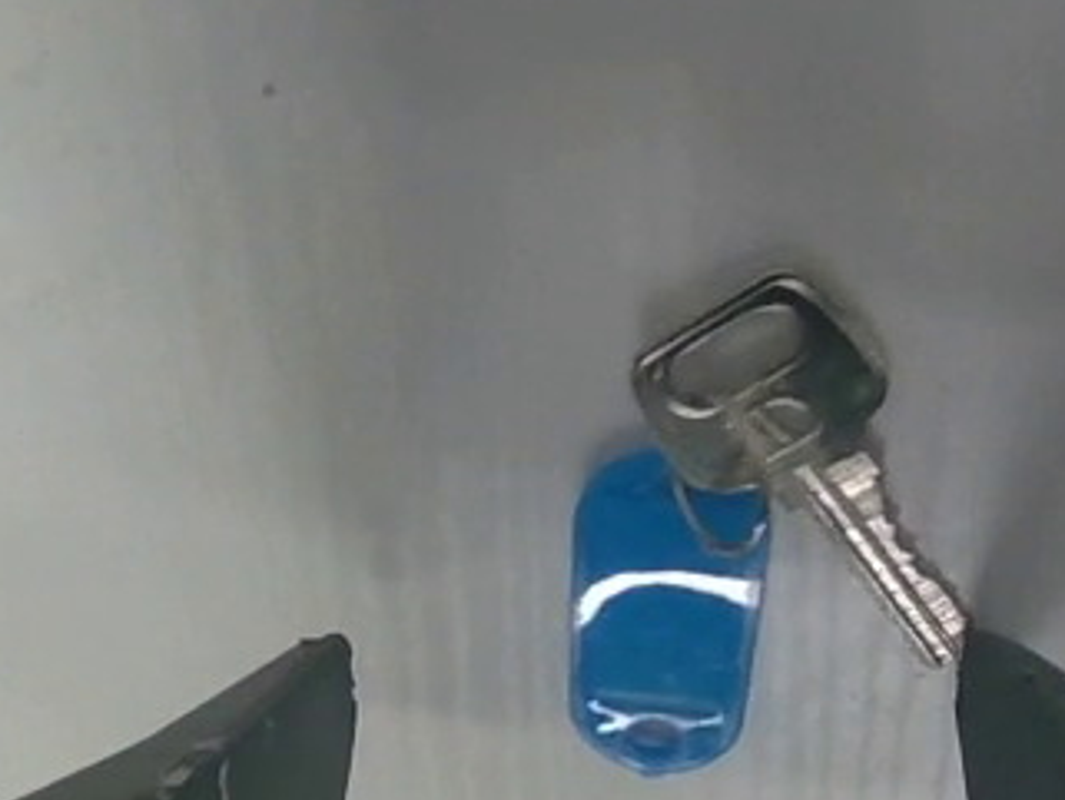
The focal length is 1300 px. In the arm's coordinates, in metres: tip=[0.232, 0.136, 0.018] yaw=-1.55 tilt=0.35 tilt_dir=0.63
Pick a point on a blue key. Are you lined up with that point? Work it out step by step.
Blue key: at (671, 556)
Where the gripper would land: (656, 644)
Error right in the image: about 0.001 m
Error up in the image: about 0.012 m
Image right, in the arm's axes = (cos(yaw), sin(yaw)) = (cos(-1.55), sin(-1.55)) = (0.021, -1.000)
Image up, in the arm's axes = (-sin(yaw), cos(yaw)) = (1.000, 0.021)
Move = error right * image right + error up * image up = 0.001 * (0.021, -1.000) + 0.012 * (1.000, 0.021) = (0.012, -0.001) m
Target = tip + move = (0.232, 0.136) + (0.012, -0.001) = (0.244, 0.135) m
Length of the move = sqrt(0.012^2 + (-0.001)^2) = 0.012 m
Lined up (within 0.02 m)? 0.012 < 0.02, so yes
